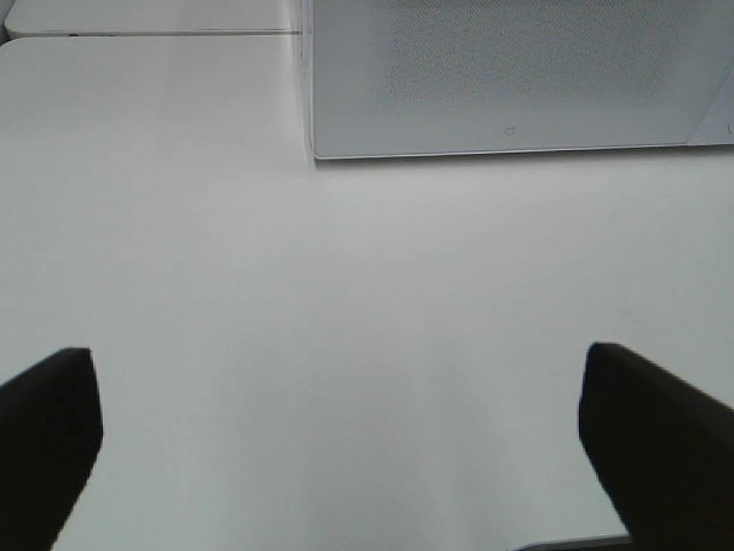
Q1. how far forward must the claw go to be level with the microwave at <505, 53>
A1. 37.3 cm

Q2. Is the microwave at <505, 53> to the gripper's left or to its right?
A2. right

